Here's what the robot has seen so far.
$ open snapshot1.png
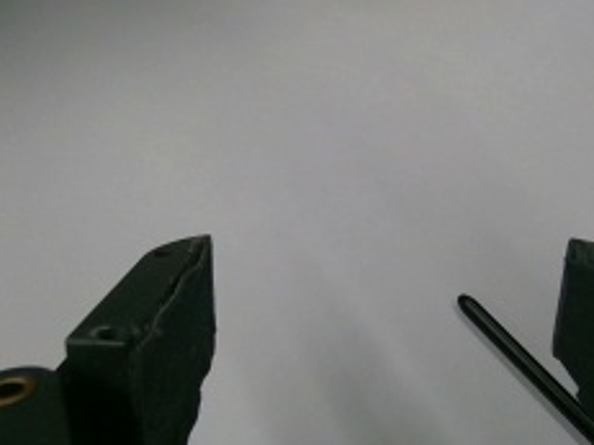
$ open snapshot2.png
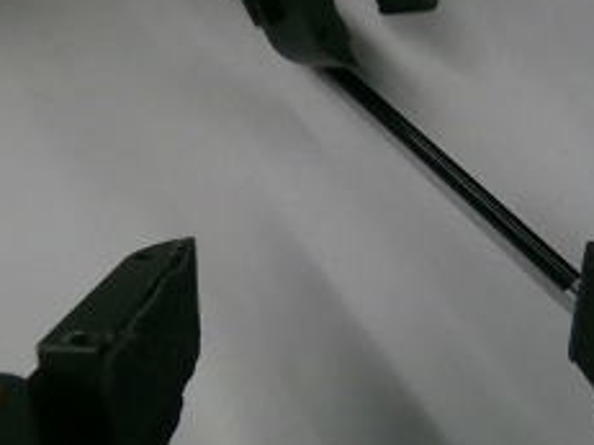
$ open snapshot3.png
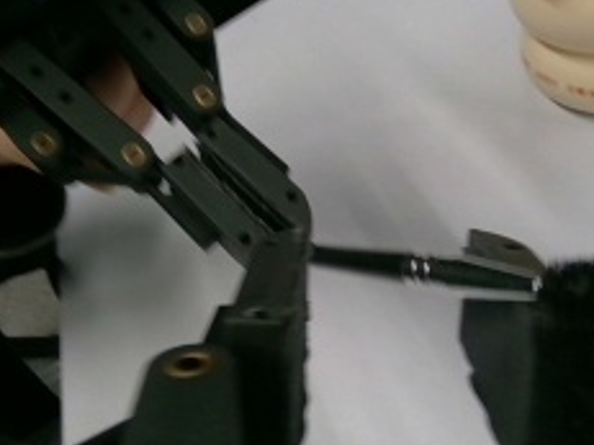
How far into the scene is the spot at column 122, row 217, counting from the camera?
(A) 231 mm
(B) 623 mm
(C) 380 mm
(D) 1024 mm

C

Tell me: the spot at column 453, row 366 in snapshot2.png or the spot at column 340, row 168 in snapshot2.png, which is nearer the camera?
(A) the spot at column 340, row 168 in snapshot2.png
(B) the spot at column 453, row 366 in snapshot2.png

B

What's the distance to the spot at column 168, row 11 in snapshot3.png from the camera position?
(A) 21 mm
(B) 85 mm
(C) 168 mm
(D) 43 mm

C

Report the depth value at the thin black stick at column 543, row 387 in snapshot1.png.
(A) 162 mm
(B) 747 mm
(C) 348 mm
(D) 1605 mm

A

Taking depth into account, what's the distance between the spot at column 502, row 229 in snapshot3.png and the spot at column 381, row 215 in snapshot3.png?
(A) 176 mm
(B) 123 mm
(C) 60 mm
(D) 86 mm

C

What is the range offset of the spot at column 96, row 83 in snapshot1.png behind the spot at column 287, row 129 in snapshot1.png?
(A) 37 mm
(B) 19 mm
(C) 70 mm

A

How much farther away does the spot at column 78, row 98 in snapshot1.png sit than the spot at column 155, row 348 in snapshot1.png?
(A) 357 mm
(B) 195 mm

B

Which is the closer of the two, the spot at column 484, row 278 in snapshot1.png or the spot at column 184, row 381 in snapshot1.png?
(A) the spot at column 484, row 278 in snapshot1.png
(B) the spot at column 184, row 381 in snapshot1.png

B

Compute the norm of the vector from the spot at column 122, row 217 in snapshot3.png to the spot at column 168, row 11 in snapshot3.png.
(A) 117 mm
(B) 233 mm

B

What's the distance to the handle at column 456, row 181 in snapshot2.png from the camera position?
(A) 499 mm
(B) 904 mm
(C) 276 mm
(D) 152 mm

D

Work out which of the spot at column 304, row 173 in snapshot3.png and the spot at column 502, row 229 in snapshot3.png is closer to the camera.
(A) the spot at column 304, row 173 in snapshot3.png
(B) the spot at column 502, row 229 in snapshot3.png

B

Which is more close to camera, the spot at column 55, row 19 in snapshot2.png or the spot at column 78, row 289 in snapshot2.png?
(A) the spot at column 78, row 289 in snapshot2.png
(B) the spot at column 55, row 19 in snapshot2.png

A

